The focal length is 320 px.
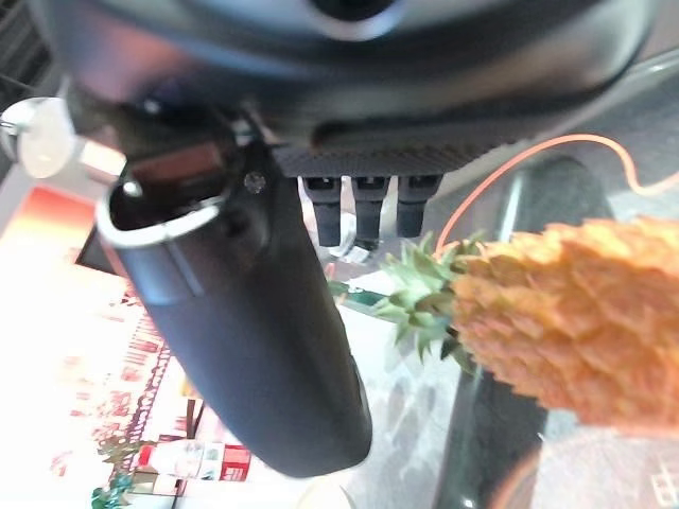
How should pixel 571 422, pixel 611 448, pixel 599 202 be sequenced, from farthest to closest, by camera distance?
pixel 599 202
pixel 571 422
pixel 611 448

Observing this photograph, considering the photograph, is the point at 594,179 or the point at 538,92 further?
the point at 594,179

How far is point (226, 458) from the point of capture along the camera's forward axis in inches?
21.90

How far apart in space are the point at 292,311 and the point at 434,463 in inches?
11.39

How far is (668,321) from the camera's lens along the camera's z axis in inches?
4.25

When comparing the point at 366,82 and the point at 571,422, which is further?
the point at 571,422

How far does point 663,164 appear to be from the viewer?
0.205 metres

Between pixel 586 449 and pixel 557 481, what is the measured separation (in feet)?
0.098

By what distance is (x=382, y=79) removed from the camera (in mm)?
45

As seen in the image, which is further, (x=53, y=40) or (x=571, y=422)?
(x=571, y=422)

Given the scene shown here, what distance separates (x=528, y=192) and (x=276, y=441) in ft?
1.027

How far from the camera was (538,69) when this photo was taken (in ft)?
0.140

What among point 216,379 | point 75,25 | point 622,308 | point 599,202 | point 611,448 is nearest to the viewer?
point 75,25

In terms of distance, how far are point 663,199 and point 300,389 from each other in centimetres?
25.6

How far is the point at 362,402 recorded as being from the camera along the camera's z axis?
0.343 feet

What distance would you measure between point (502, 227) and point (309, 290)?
0.299 metres

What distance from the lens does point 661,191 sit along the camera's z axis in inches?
7.90

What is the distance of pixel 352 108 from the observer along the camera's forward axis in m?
0.049

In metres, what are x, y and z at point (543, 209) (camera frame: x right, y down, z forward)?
(0.181, -0.049, 0.280)

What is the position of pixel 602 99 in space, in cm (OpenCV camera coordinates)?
(22.2, -13.9, 26.4)

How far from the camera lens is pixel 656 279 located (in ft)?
0.363

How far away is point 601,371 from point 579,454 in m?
0.119

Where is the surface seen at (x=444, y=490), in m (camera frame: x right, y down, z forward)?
(0.088, 0.188, 0.264)
